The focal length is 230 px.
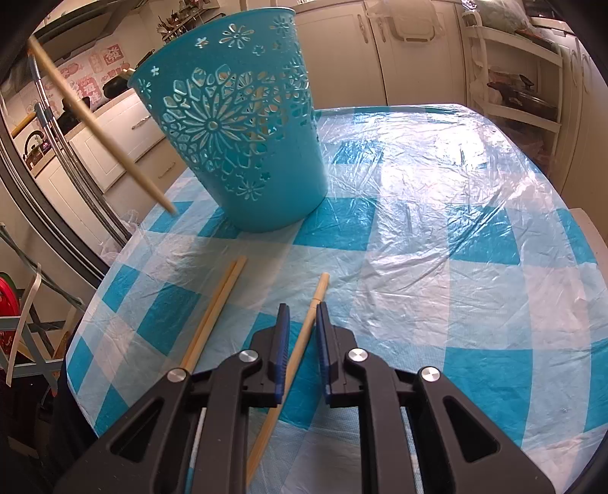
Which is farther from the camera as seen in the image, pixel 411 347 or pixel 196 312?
pixel 196 312

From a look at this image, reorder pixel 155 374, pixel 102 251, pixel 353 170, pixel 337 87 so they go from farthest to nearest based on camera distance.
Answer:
pixel 337 87
pixel 102 251
pixel 353 170
pixel 155 374

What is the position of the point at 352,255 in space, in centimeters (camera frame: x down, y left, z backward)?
(0.1, -3.2, -15.1)

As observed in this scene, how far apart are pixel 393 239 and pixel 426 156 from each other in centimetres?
11.9

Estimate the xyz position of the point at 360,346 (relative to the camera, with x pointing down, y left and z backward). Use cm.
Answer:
(4.7, -2.9, -11.1)

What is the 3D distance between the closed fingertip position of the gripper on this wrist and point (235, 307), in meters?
0.05

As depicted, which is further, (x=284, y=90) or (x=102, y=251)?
(x=102, y=251)

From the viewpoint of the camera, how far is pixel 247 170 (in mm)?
142

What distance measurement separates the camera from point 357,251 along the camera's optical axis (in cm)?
15.2

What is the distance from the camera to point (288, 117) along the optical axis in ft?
0.42

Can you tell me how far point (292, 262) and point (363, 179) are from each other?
10.4 cm

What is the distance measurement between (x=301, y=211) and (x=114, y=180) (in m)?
1.12

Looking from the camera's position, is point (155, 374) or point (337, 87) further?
point (337, 87)

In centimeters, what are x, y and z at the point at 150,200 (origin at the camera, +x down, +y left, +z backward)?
(-29.0, 81.5, -102.4)

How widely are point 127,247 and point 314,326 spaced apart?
0.29m

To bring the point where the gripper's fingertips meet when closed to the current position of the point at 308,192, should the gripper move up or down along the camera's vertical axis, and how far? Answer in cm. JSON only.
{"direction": "up", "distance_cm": 8.5}

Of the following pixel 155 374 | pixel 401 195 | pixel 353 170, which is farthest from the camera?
pixel 353 170

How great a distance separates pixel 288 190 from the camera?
0.541 ft

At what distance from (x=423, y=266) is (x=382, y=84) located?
3.285 ft

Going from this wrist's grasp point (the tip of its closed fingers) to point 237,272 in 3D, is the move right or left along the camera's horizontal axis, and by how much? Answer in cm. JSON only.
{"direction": "left", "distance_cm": 5.0}

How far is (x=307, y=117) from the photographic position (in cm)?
14.2

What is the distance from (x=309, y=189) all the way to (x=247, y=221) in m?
0.06

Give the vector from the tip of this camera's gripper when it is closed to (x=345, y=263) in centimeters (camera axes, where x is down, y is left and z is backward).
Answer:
(-3.1, -2.6, -2.0)

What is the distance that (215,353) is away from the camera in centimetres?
13.1

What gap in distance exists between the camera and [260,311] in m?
0.14

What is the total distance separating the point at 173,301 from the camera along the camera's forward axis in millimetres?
171

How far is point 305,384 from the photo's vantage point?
0.10 m
